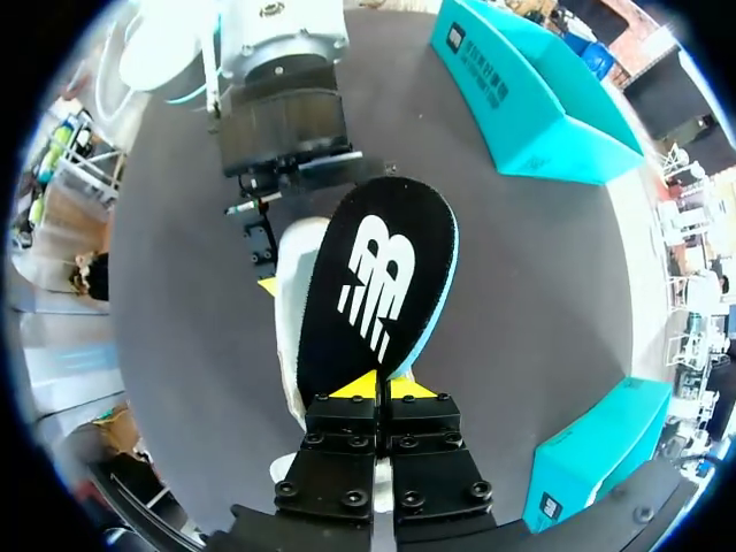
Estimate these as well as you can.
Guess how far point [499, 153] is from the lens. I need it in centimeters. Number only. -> 26
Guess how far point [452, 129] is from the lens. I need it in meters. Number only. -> 0.28
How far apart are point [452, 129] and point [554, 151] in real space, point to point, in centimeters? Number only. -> 14
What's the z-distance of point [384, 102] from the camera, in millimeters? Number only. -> 274
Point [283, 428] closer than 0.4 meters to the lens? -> Yes
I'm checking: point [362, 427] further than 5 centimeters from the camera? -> Yes
